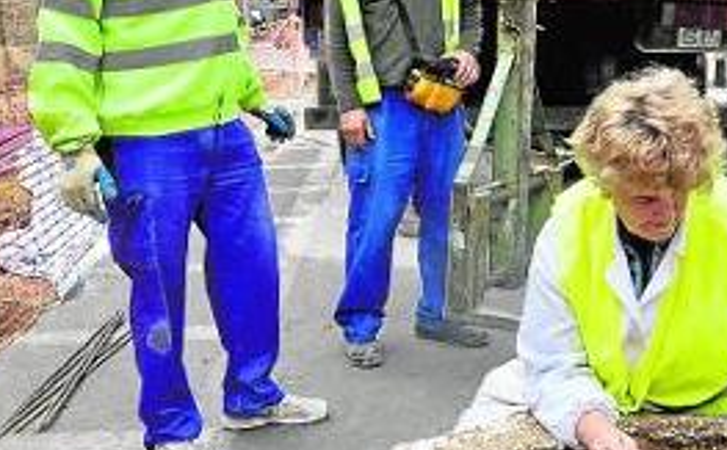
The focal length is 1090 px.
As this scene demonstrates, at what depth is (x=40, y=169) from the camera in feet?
23.5

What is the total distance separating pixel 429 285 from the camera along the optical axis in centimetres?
433

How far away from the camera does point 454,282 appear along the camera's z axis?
165 inches

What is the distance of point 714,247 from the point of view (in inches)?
75.4

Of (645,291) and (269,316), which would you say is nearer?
(645,291)

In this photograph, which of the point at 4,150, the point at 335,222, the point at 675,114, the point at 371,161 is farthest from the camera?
the point at 4,150

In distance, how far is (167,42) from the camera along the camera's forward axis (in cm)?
300

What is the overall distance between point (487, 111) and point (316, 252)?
2114 mm

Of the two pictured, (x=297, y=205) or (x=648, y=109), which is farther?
(x=297, y=205)

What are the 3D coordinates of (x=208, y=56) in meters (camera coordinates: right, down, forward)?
(-0.41, -0.46, 3.06)

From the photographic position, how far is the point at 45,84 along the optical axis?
2842 millimetres

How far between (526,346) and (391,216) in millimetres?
2056

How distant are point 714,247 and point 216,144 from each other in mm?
1639

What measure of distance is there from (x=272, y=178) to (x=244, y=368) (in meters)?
4.76

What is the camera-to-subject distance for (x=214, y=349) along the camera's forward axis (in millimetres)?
4520

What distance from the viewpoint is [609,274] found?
6.38 ft

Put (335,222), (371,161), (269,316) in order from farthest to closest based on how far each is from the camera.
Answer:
(335,222), (371,161), (269,316)

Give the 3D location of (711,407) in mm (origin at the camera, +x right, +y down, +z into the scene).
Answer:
(690, 366, 2093)

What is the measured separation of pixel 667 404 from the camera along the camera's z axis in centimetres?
209

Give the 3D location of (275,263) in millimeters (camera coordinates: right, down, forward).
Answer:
(-258, 117, 3406)

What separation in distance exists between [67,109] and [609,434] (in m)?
1.67

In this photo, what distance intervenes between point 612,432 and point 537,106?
346 cm

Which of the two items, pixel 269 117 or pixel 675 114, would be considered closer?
pixel 675 114
